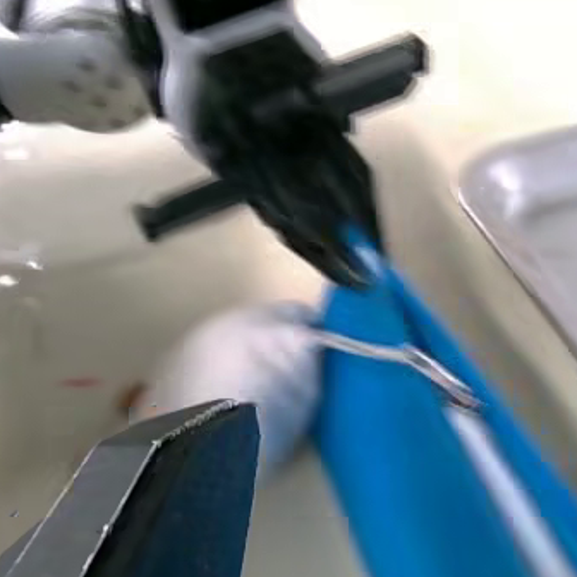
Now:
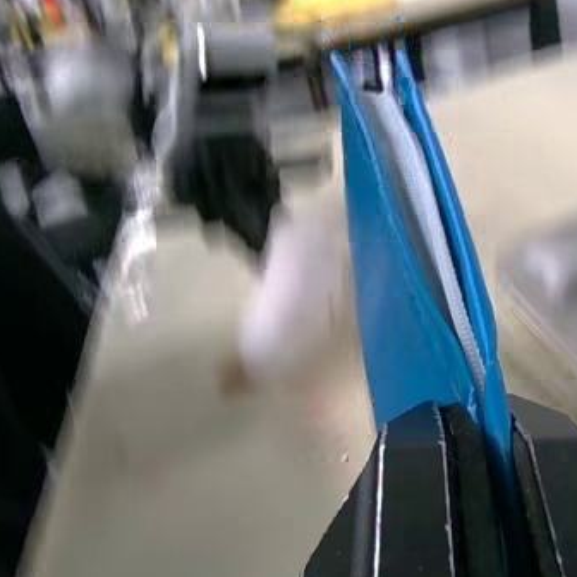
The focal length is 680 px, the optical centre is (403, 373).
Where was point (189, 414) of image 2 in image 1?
[110, 309]
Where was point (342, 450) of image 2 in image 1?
hidden
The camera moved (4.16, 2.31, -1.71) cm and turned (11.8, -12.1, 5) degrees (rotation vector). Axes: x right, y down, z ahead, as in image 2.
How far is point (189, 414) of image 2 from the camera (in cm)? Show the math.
In image 1: (110, 309)
Lens distortion: small
With the camera's turn undone = (110, 309) rotated by (-11.8, 12.1, -5) degrees = (269, 468)
Disparity in x = 269 − 189 = 80 px
Pixels from centre = 269 − 403 = -134 px
Depth = (focal length × move right − pixels from centre × move ahead) / disparity = (680 × 4.16 − (-134) × (-1.71)) / 80 = (2828.8 − 229.14) / 80 = 2599.66 / 80 = 32.5 cm
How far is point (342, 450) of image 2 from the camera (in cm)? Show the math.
In image 1: hidden, so can't triangulate
Depth by eye ≈ 28.1 cm
